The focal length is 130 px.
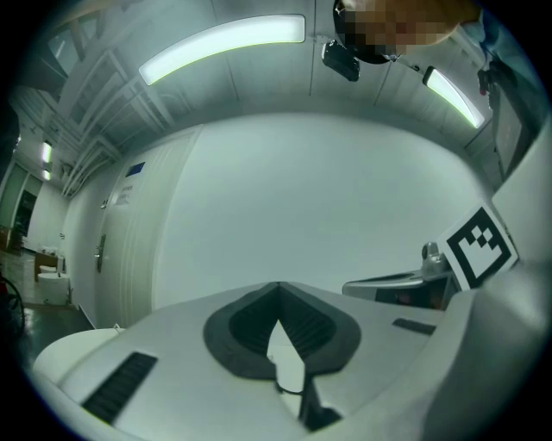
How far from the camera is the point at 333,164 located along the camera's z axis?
0.604 metres

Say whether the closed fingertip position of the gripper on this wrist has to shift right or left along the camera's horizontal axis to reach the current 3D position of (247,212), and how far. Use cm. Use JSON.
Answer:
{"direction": "left", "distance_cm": 13.1}

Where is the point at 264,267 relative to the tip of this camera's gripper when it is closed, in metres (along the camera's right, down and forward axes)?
(-0.055, 0.130, 0.366)

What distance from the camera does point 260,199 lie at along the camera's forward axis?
564mm

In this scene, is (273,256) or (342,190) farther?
(342,190)

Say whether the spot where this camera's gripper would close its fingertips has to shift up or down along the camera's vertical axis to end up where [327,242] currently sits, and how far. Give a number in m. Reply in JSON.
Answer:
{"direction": "down", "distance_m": 0.039}

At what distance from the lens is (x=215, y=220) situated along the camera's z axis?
543 millimetres

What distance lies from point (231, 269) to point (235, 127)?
0.863m

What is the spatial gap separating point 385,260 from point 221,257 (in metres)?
0.697

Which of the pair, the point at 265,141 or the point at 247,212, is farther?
the point at 265,141

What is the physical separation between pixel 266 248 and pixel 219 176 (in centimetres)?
43.9

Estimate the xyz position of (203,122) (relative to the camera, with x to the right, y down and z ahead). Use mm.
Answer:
(-580, -763, 804)

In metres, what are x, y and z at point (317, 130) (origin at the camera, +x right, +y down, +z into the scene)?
(0.253, -0.550, 0.693)

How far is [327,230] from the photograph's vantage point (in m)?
0.505

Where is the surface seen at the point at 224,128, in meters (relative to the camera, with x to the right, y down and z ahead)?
(-0.355, -0.619, 0.747)

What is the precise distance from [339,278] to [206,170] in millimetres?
815

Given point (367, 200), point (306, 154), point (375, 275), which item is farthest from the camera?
point (306, 154)

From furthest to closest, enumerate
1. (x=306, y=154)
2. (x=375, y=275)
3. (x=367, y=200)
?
(x=306, y=154), (x=367, y=200), (x=375, y=275)

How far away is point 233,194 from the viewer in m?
0.580

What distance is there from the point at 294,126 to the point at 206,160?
0.575 m

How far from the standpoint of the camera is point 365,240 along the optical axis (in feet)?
1.582

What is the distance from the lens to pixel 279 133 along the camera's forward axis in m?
0.695

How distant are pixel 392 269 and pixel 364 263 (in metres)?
0.155

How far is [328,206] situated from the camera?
21.16 inches

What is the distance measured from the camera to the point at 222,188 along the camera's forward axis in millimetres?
594

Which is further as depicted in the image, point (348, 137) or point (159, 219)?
point (348, 137)

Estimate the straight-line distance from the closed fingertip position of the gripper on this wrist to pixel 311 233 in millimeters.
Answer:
416
